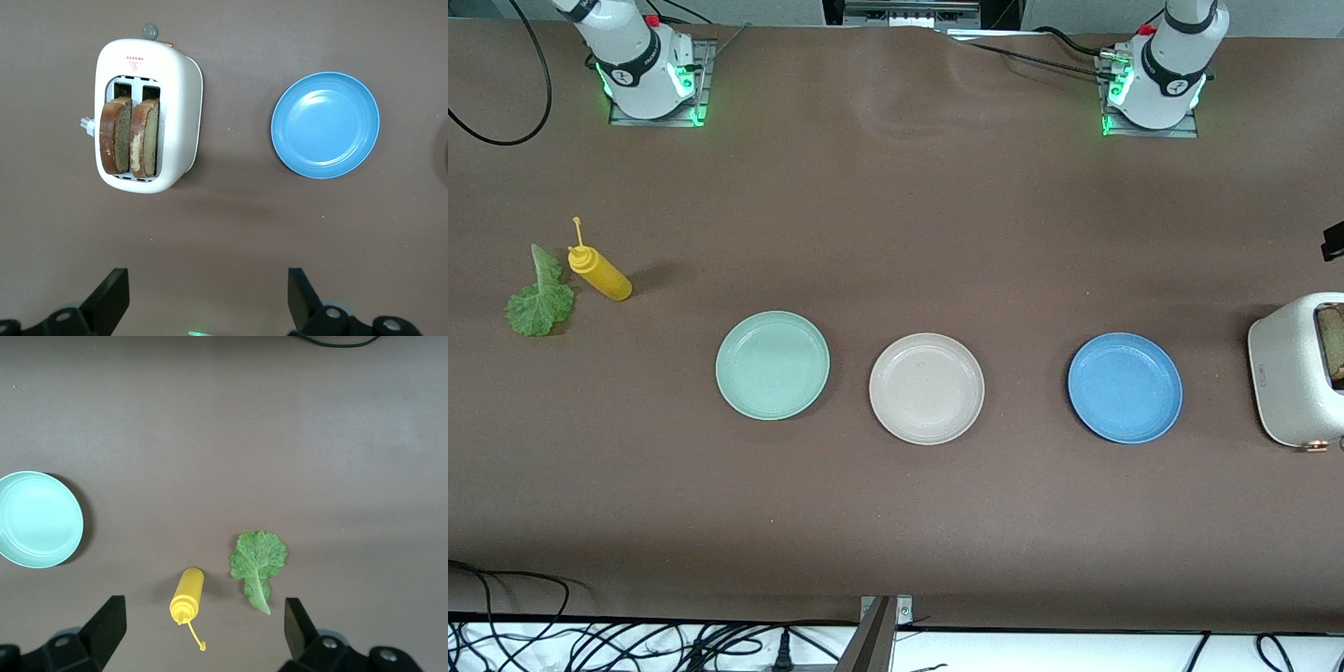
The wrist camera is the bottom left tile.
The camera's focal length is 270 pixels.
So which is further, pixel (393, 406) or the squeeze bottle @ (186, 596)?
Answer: pixel (393, 406)
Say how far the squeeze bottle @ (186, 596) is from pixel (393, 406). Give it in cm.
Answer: 53.2
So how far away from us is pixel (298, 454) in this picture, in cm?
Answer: 54.2
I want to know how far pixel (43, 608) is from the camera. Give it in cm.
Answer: 59.1
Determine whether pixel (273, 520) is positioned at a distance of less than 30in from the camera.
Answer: Yes
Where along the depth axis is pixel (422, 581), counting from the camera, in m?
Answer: 0.579
